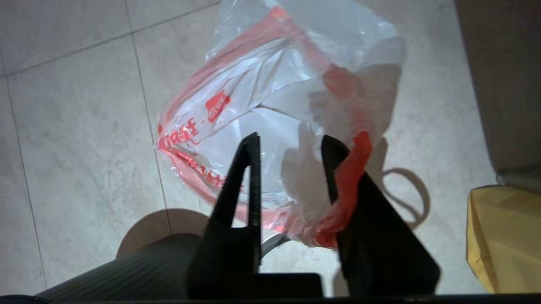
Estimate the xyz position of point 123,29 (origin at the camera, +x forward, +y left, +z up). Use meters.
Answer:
(0.488, 0.267, 0.226)

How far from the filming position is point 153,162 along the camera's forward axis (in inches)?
19.53

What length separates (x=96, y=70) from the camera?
50.2cm

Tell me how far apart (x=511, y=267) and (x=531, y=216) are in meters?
0.077

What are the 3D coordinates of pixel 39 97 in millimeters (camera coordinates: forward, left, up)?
(529, 455, 111)

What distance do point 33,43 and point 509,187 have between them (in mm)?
827

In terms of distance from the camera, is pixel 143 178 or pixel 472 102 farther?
pixel 143 178

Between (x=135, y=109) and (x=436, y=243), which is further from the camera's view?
(x=135, y=109)

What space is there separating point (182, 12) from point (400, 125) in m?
0.405

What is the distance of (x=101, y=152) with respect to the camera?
0.510 metres

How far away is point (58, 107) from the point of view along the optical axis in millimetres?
522

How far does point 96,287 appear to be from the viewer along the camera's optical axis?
0.264 m

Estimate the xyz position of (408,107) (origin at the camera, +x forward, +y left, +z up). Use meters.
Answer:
(0.400, -0.204, 0.069)

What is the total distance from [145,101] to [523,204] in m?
0.552

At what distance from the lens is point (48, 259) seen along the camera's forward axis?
0.549 m

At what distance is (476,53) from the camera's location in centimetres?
37.7

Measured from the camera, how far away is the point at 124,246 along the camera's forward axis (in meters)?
0.518

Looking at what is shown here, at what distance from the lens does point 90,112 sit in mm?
509

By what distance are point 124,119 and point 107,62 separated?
0.110m

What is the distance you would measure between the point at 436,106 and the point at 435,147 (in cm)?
6.0

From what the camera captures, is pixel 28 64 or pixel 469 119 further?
pixel 28 64
